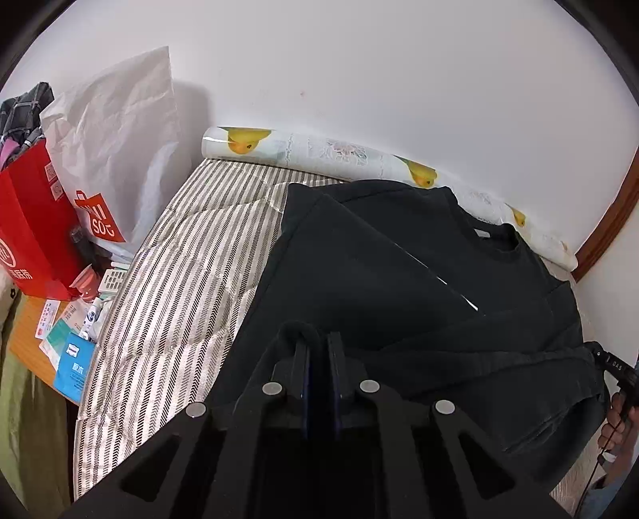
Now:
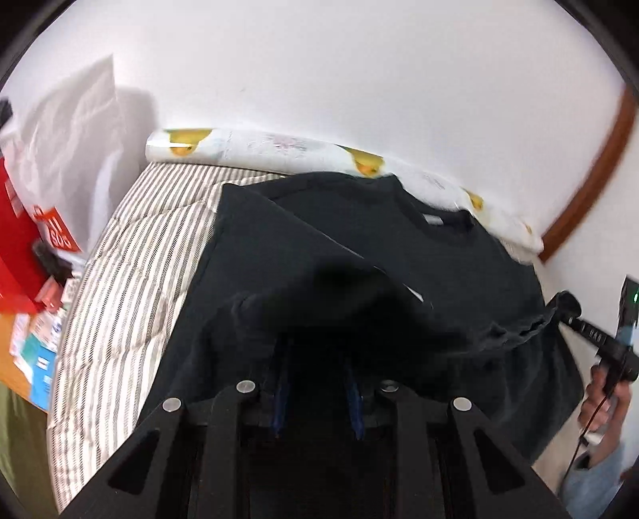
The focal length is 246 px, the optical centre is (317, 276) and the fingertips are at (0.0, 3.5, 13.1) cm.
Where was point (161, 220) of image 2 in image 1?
[223, 214]
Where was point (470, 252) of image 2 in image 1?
[515, 268]
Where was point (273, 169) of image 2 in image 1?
[333, 174]
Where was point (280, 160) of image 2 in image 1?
[341, 166]
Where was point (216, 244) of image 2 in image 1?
[289, 242]
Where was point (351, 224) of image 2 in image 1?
[413, 233]
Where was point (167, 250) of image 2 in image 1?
[231, 244]
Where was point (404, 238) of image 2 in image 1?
[459, 250]
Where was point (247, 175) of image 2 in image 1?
[307, 178]
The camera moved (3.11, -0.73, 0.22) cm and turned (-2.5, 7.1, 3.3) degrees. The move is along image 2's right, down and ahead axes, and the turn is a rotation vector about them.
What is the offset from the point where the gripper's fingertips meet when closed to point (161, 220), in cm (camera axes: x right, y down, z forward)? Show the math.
Match in image 1: (223, 214)
Lens distortion: too large to triangulate
Estimated depth ≈ 19.9 cm
Right of the camera ≈ -15.0 cm
Down from the camera ≈ -5.5 cm
From the fingertips = (right, down, depth) - fingertips = (-15.0, -5.5, 19.9) - (0.0, 3.5, 13.1) = (-15.0, -9.0, 6.8) cm
Would closing now pinch that exact spot? no
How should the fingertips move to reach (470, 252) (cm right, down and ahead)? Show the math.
Match in image 1: (515, 268)
Lens distortion: too large to triangulate
Estimated depth ≈ 28.7 cm
Right of the camera ≈ 20.7 cm
Down from the camera ≈ -3.3 cm
From the fingertips = (right, down, depth) - fingertips = (20.7, -3.3, 28.7) - (0.0, 3.5, 13.1) = (20.7, -6.8, 15.6) cm
Would closing now pinch that exact spot? no
